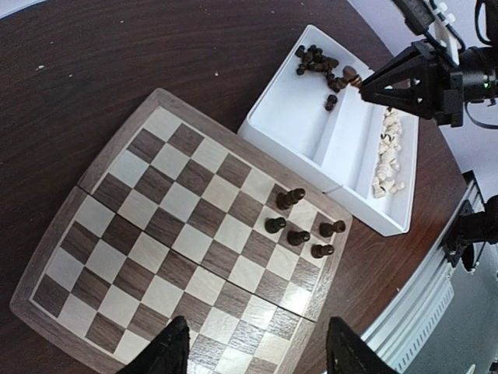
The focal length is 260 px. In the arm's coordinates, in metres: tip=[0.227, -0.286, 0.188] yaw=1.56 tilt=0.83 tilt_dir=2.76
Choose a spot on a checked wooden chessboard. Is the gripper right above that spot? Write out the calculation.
Checked wooden chessboard: at (159, 237)
Going straight down, the gripper lands at: (199, 301)
Offset right in the picture ≈ -0.040 m
Offset up in the picture ≈ 0.057 m
Picture right, in the arm's axes = (cos(yaw), sin(yaw)) = (cos(1.56), sin(1.56)) = (0.011, 1.000)
Picture up, in the arm's axes = (-sin(yaw), cos(yaw)) = (-1.000, 0.011)
Move = offset right * picture right + offset up * picture up = -0.040 * (0.011, 1.000) + 0.057 * (-1.000, 0.011) = (-0.057, -0.039) m
Goal = tip + move = (0.227, -0.286) + (-0.057, -0.039) = (0.170, -0.325) m
Distance to move = sqrt((-0.057)^2 + (-0.039)^2) = 0.069 m
Lined up (within 0.02 m)? 0.069 >= 0.02, so no
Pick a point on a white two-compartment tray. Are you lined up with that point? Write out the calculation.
White two-compartment tray: at (348, 148)
Going straight down, the gripper lands at: (199, 301)
Offset right in the picture ≈ 0.211 m
Offset up in the picture ≈ 0.210 m
Picture right, in the arm's axes = (cos(yaw), sin(yaw)) = (cos(1.56), sin(1.56)) = (0.011, 1.000)
Picture up, in the arm's axes = (-sin(yaw), cos(yaw)) = (-1.000, 0.011)
Move = offset right * picture right + offset up * picture up = 0.211 * (0.011, 1.000) + 0.210 * (-1.000, 0.011) = (-0.208, 0.213) m
Goal = tip + move = (0.227, -0.286) + (-0.208, 0.213) = (0.019, -0.073) m
Distance to move = sqrt((-0.208)^2 + 0.213^2) = 0.298 m
Lined up (within 0.02 m)? 0.298 >= 0.02, so no
